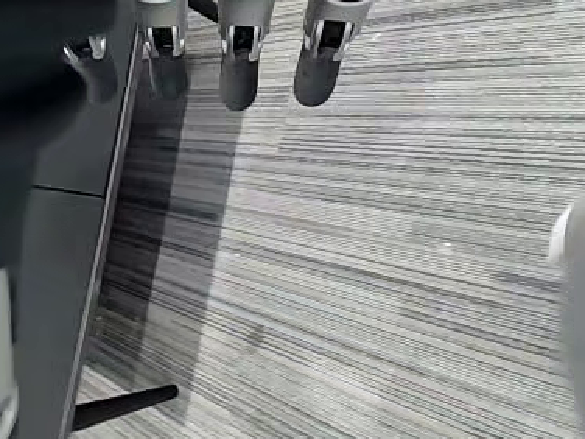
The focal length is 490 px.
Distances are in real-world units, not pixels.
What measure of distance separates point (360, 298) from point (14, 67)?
0.644 metres

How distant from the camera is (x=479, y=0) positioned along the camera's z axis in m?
0.639

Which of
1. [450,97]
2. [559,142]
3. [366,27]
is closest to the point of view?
[559,142]

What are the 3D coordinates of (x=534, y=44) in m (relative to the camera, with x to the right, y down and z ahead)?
(0.263, -0.195, 0.603)

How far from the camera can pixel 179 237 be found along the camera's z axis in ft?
2.799

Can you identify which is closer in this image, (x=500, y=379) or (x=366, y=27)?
(x=500, y=379)

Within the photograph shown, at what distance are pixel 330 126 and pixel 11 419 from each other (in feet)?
2.217

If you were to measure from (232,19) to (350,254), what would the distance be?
0.552 metres

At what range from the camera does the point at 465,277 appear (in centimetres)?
61.3

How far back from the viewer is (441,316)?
623 millimetres

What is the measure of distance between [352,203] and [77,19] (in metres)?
0.643

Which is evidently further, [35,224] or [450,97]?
[450,97]

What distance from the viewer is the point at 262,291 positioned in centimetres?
75.5

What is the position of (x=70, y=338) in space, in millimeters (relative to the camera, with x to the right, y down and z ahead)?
(-281, 152, 591)

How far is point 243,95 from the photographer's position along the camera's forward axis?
17.7 cm

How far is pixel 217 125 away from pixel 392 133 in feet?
1.016

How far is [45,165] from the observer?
1.720 ft

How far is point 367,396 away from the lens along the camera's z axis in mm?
658

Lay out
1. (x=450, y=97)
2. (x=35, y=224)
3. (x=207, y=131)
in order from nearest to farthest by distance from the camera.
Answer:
(x=35, y=224), (x=450, y=97), (x=207, y=131)

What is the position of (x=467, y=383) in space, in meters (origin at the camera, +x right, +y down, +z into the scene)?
(0.191, 0.183, 0.602)

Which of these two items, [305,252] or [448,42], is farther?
[305,252]

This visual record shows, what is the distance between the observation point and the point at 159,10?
0.456ft

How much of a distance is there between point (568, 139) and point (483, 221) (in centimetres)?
11.7
